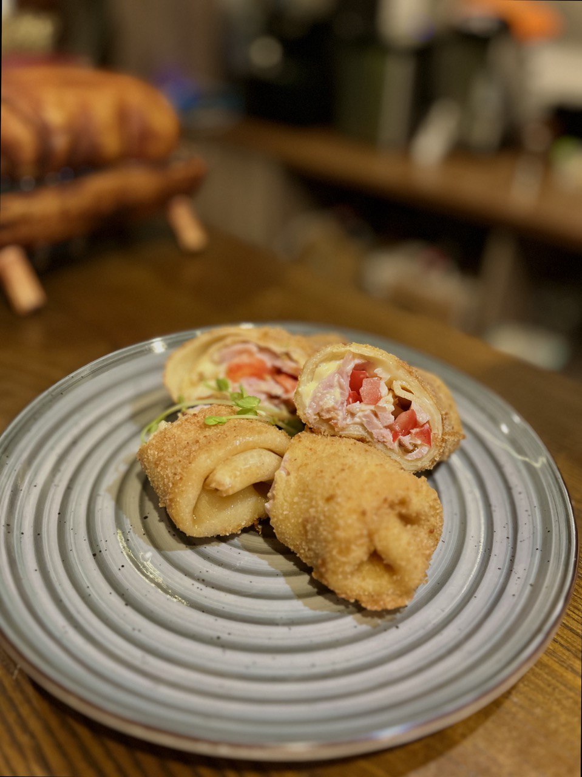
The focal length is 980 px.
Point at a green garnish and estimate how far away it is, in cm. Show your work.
Pixel: (232, 401)
Endpoints: (151, 421), (300, 419)
Size in the image = √((300 - 151)² + (421 - 419)²) = 149 px
Real size ≈ 7.5 cm
Distance = focal length × real size / size in the image = 980 × 7.5 / 149 = 49.3 cm
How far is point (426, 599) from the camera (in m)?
0.418
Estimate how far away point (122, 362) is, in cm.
53.6
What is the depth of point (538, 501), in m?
0.462
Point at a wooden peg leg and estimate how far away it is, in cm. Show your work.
Pixel: (186, 224)
Endpoints: (174, 196), (197, 252)
Size in the image = √((197 - 174)² + (252 - 196)²) = 61 px
Real size ≈ 4.6 cm
Distance = focal length × real size / size in the image = 980 × 4.6 / 61 = 73.9 cm
